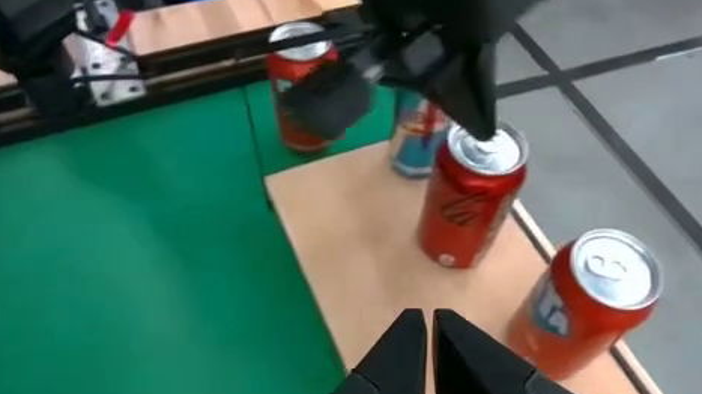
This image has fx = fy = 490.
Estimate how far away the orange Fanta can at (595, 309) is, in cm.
27.5
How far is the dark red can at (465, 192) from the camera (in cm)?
34.4
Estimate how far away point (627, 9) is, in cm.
220.6
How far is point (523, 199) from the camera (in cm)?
157.8
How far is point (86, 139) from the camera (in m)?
0.52
